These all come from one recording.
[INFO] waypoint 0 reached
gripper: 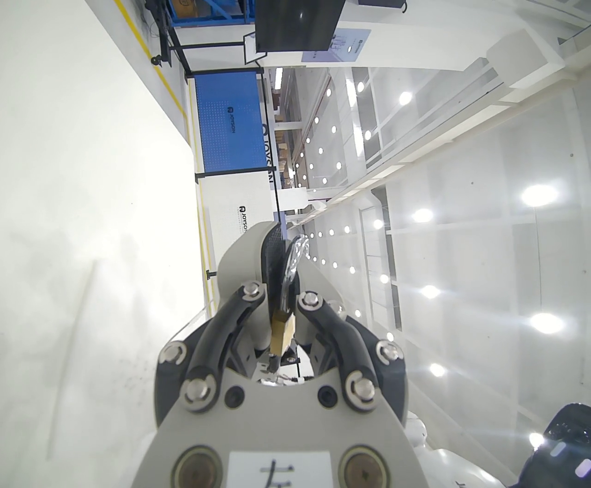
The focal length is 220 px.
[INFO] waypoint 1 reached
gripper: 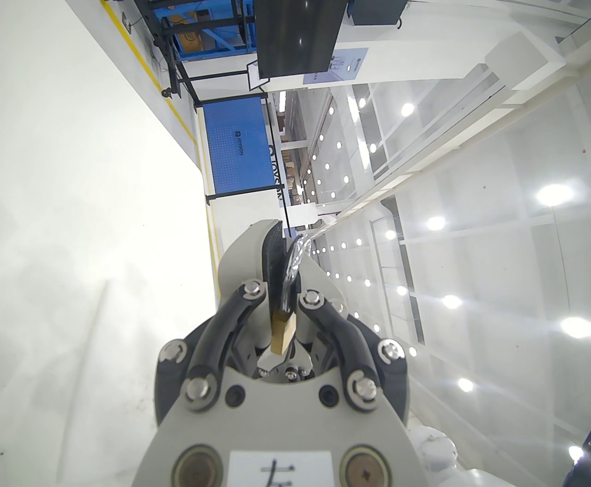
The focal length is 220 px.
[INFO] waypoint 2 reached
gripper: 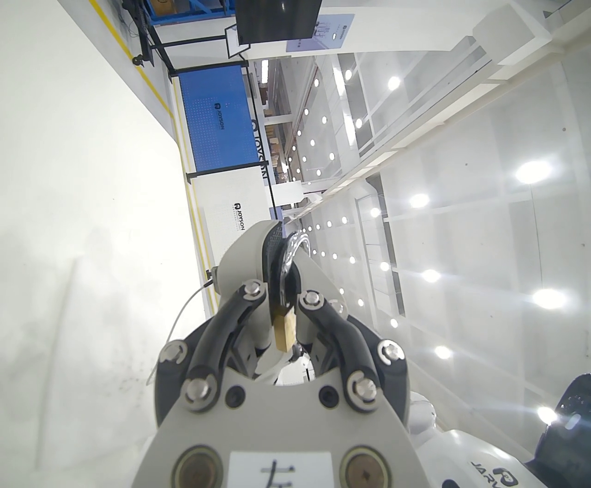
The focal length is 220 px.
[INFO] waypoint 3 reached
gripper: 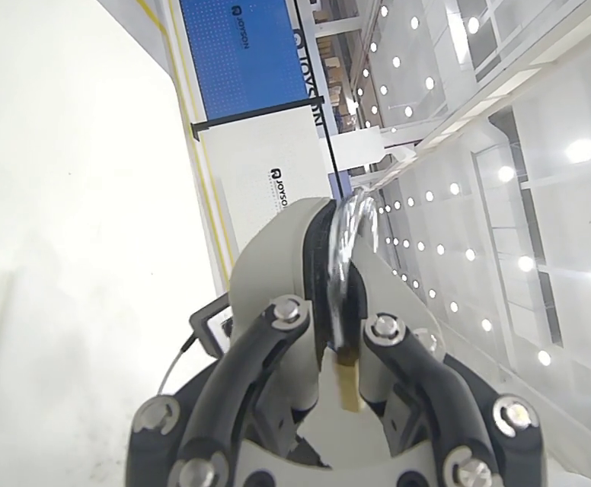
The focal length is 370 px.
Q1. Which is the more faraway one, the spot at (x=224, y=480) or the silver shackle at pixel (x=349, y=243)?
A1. The silver shackle at pixel (x=349, y=243).

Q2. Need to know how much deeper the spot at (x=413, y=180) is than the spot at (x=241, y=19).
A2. 17.2 feet.

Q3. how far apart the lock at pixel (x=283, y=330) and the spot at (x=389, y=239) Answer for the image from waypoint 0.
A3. 20.1 feet.

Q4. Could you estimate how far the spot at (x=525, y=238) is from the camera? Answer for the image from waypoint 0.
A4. 9.4 feet.

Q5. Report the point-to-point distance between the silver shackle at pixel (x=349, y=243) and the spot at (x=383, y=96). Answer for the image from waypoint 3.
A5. 26.0 feet.

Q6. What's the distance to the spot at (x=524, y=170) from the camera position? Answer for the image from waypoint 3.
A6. 15.9 feet.

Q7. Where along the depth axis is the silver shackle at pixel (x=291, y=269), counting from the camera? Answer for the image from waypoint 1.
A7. 0.4 feet.

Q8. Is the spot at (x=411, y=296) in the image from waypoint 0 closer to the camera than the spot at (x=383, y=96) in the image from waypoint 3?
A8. Yes.

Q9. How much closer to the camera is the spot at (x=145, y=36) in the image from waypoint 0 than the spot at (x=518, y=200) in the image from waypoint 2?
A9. 3.4 feet.

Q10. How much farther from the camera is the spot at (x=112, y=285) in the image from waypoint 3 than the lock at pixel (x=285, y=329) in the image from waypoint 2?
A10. 0.9 feet.

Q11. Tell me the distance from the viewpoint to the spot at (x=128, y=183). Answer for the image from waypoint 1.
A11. 1.1 feet.

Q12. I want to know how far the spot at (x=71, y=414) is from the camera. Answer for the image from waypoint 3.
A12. 1.0 feet.

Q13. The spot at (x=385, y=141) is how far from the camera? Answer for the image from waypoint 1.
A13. 17.3 feet.

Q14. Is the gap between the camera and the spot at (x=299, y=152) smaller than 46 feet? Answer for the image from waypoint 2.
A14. Yes.

